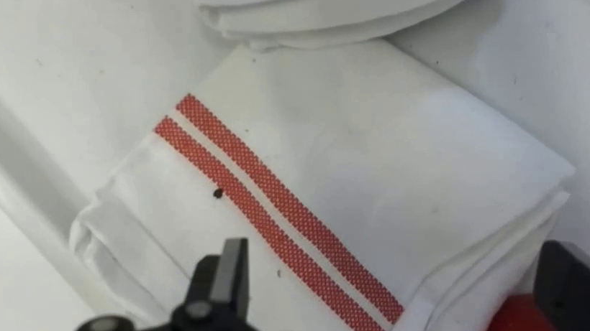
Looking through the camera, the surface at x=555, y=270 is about 15 centimetres away.
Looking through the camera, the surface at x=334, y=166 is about 24 centimetres away.
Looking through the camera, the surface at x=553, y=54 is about 26 centimetres away.
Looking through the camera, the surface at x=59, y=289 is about 26 centimetres away.
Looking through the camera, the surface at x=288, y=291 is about 24 centimetres away.
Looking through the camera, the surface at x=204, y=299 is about 12 centimetres away.
